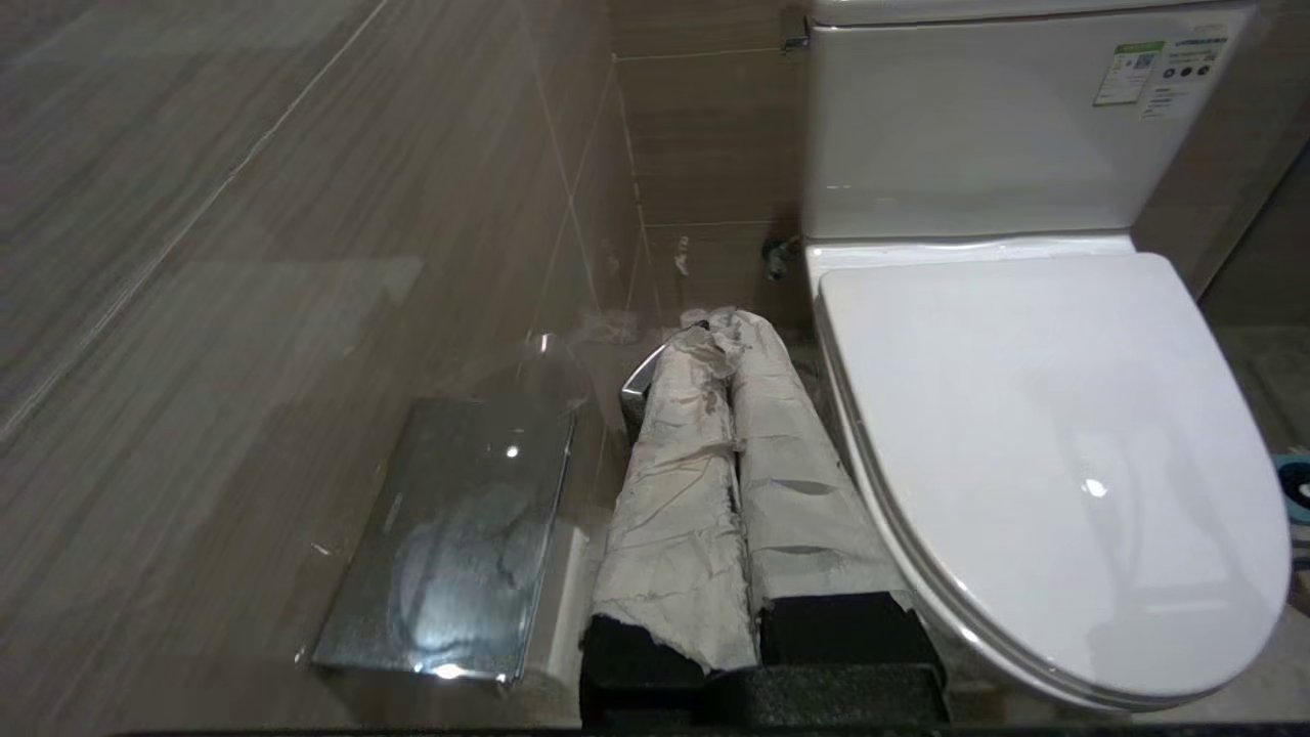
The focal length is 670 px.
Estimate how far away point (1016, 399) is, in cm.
66.2
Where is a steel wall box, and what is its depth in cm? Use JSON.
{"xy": [450, 532], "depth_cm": 35.5}
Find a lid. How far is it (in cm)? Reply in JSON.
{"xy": [1044, 451], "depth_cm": 62.2}
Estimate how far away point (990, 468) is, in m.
0.617
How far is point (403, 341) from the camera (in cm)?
40.2
